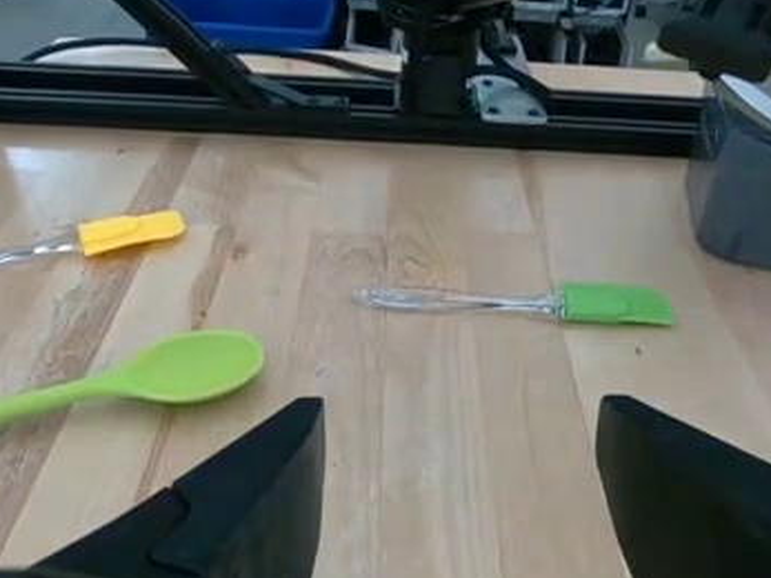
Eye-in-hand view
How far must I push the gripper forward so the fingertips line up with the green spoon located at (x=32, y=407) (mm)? 178
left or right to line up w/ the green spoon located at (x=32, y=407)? left
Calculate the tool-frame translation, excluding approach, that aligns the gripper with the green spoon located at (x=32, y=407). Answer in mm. left by 166 and down by 95
